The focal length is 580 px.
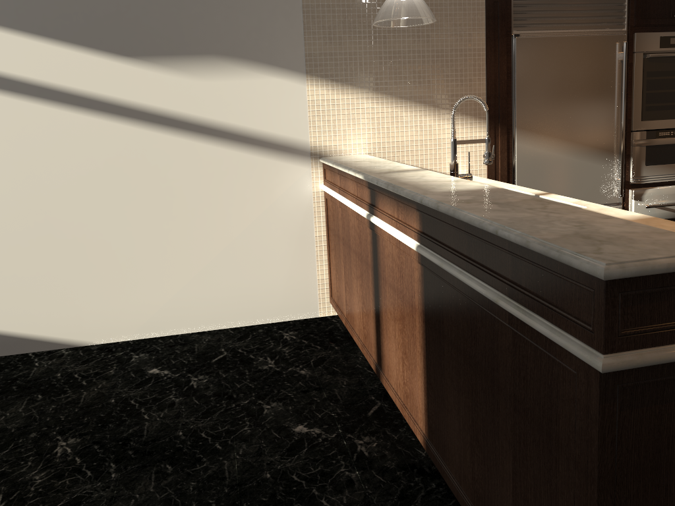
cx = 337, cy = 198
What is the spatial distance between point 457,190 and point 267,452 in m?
1.35

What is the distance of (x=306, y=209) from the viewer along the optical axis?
386 centimetres

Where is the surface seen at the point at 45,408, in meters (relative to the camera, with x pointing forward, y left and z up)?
(2.90, 1.46, -1.05)

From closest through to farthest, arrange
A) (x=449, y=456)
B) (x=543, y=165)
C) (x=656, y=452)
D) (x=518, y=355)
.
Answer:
(x=656, y=452), (x=518, y=355), (x=449, y=456), (x=543, y=165)

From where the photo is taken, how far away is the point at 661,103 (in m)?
4.31

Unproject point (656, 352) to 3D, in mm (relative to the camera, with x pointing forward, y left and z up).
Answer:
(1134, -621, -302)

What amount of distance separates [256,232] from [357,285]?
94 cm

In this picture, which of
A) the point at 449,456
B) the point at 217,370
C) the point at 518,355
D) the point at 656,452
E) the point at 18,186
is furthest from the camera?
the point at 18,186

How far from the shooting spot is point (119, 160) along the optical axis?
3.57m

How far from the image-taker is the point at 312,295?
395 centimetres

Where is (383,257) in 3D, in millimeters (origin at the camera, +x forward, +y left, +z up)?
(2611, -208, -269)

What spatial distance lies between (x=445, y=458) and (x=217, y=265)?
2144 millimetres

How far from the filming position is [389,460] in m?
2.34

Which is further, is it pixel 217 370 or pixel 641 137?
pixel 641 137

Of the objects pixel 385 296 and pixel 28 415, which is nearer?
pixel 385 296

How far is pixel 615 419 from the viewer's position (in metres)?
1.16

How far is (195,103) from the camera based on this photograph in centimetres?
362

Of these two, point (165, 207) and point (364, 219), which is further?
point (165, 207)

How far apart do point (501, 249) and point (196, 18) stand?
8.91 ft

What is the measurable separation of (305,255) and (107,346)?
1371 millimetres

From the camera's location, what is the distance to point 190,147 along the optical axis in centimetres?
365

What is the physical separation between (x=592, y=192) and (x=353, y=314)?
2.16 m

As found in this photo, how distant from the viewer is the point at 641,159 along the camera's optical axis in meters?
4.32
